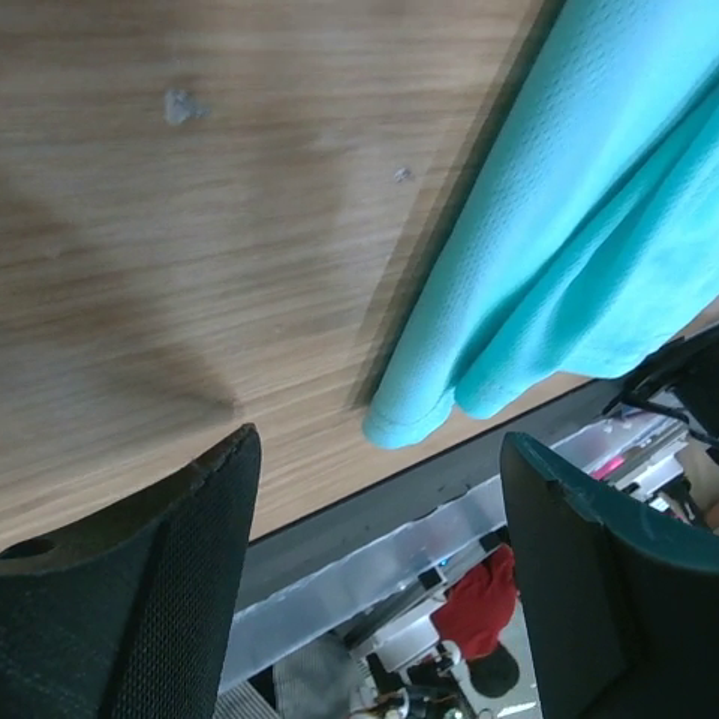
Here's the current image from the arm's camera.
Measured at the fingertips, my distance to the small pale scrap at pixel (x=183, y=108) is 0.093m.
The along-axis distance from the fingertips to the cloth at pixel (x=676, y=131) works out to 0.052m.
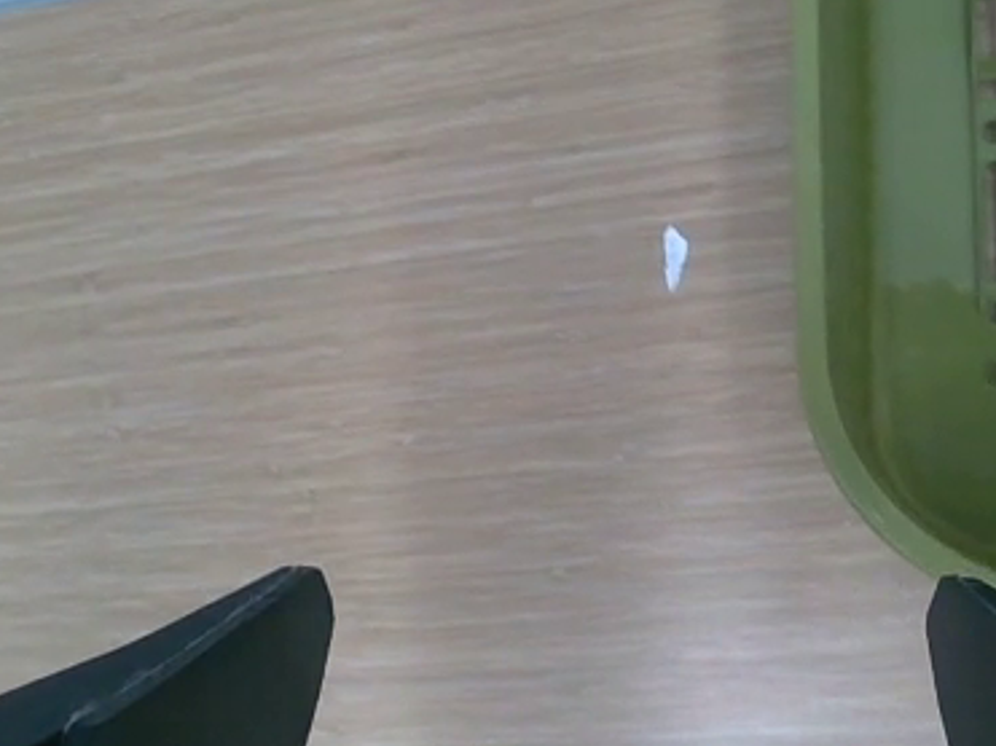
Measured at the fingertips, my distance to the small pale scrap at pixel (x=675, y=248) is 0.350m.
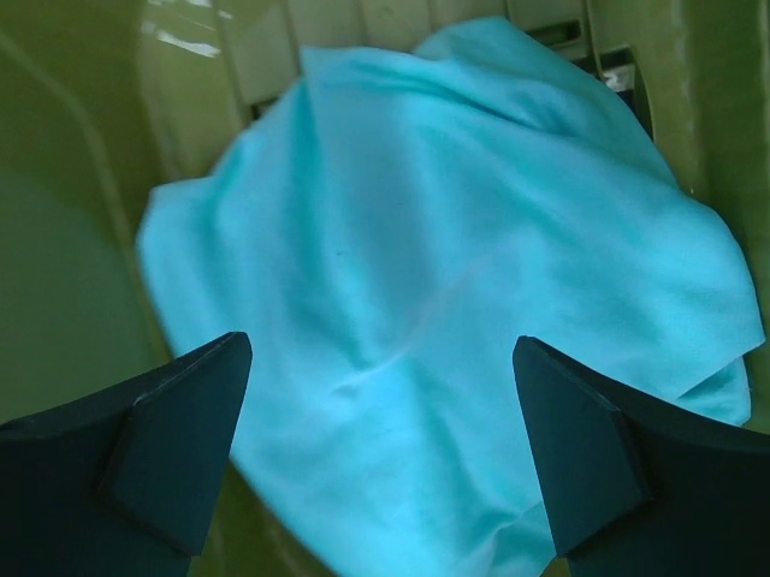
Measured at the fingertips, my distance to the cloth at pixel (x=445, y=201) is 0.079m.
